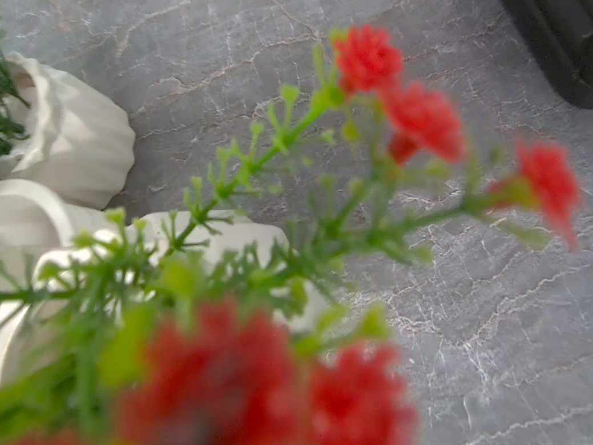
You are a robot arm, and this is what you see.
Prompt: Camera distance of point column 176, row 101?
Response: 0.275m

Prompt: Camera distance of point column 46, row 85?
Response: 0.208m

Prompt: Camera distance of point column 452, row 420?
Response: 0.216m

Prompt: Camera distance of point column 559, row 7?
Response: 0.176m

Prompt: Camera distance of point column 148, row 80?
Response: 0.283m

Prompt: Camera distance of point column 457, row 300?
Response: 0.221m

